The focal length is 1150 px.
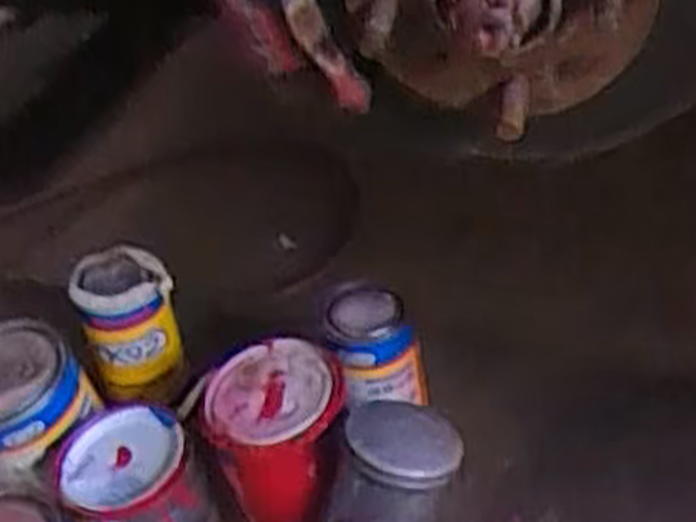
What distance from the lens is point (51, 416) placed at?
0.91 m

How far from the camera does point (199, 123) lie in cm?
136.6

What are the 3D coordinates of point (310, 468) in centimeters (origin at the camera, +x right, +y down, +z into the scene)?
(-2.7, 14.8, 82.5)

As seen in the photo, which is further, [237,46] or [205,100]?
[205,100]

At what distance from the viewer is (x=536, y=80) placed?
530mm

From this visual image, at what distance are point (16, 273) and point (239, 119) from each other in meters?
0.30

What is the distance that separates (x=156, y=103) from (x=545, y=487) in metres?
0.67

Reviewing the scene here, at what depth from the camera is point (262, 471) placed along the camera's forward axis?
837 millimetres

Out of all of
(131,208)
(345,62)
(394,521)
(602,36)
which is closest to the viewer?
(602,36)

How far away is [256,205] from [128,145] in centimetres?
18.6

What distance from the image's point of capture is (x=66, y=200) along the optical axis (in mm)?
1611

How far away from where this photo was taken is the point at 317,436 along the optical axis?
81.6cm

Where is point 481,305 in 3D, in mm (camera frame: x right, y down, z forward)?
(161, 54, 1388)

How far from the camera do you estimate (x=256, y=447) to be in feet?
2.71

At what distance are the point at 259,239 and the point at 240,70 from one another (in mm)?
287

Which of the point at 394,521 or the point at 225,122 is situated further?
the point at 225,122

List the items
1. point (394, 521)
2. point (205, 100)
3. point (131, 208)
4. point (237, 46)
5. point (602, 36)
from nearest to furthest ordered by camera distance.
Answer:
point (602, 36)
point (394, 521)
point (237, 46)
point (205, 100)
point (131, 208)

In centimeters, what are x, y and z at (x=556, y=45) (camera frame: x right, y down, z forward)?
(9.1, -9.4, 49.7)

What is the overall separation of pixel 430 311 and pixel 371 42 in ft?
2.93

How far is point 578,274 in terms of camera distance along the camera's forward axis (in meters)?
1.28

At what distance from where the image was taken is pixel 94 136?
148.8 cm

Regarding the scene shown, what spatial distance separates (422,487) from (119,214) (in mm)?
901
